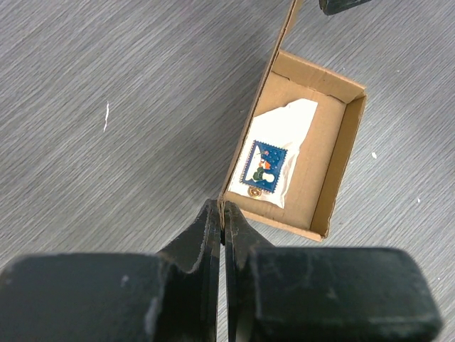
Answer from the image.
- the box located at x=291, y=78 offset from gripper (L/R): Right by 0.060 m
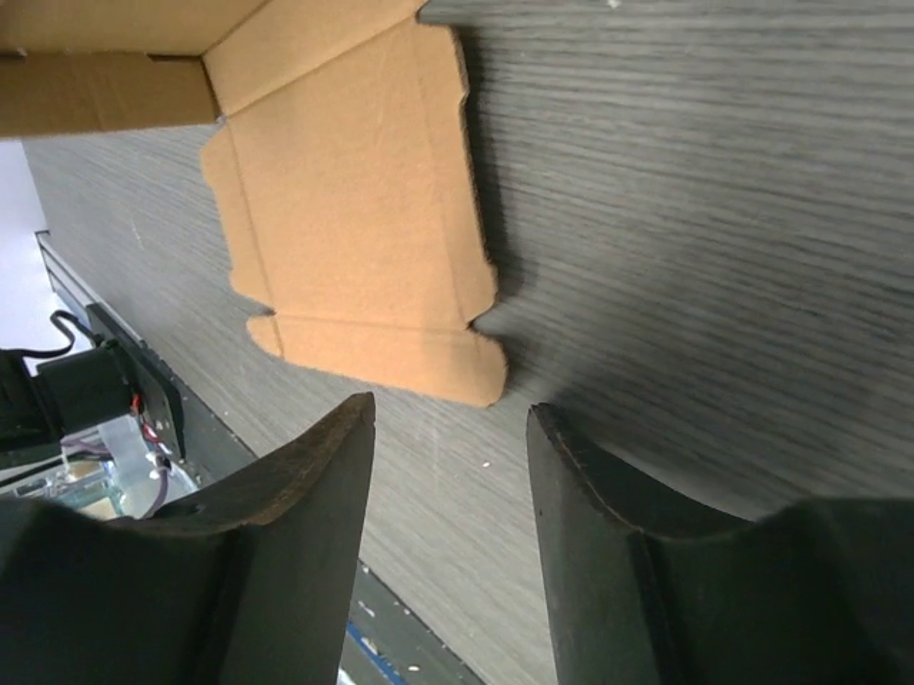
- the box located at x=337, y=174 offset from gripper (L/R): Left by 0.038 m
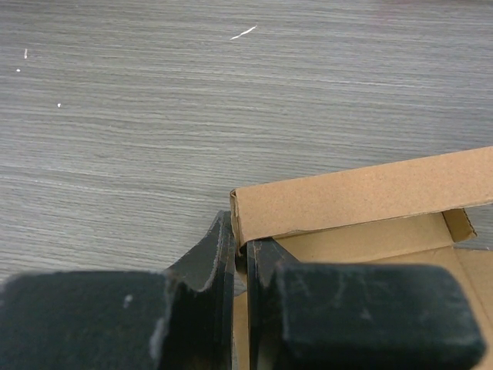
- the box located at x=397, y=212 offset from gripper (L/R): Right by 0.057 m
